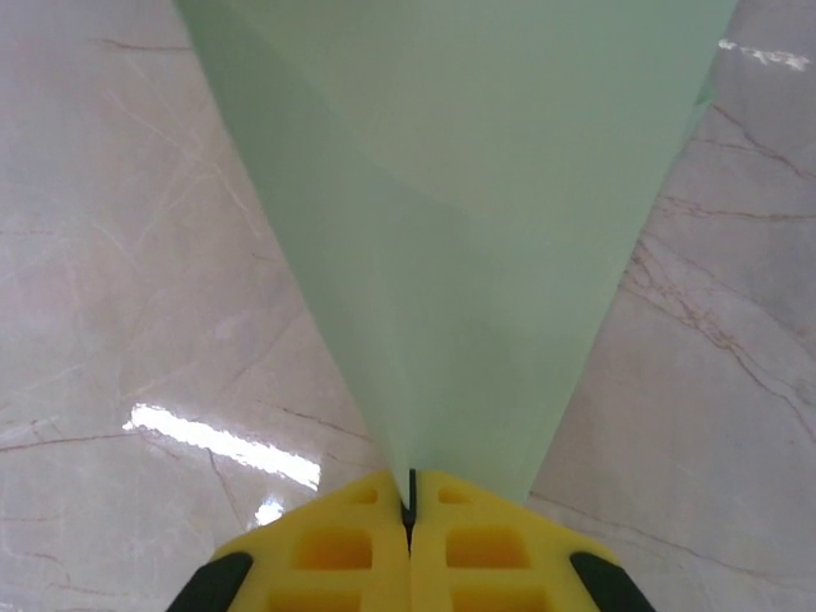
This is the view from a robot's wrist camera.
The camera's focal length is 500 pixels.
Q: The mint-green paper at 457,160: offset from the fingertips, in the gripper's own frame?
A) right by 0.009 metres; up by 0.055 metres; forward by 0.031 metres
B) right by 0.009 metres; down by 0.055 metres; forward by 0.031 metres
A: A
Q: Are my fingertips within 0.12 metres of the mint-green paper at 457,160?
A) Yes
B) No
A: A
